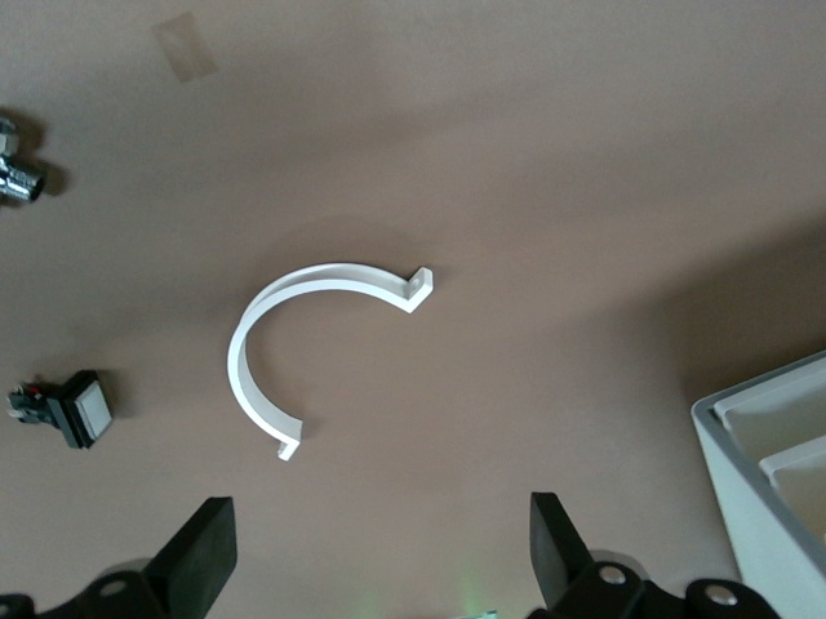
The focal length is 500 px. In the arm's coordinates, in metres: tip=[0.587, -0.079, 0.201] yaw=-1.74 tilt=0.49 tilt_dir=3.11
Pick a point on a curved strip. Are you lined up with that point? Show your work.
Curved strip: at (356, 277)
Spot straight below the gripper: (376, 238)
Error right in the picture ≈ -0.016 m
Error up in the picture ≈ -0.022 m
Picture right, in the arm's axes = (cos(yaw), sin(yaw)) = (cos(-1.74), sin(-1.74)) = (-0.168, -0.986)
Picture up, in the arm's axes = (-sin(yaw), cos(yaw)) = (0.986, -0.168)
Move = error right × picture right + error up × picture up = -0.016 × (-0.168, -0.986) + (-0.022) × (0.986, -0.168) = (-0.019, 0.019) m
Target = tip + move = (0.587, -0.079) + (-0.019, 0.019) = (0.568, -0.060) m
Distance to move = √((-0.019)² + 0.019²) = 0.027 m
Lined up (within 0.02 m)? 0.027 ≥ 0.02, so no
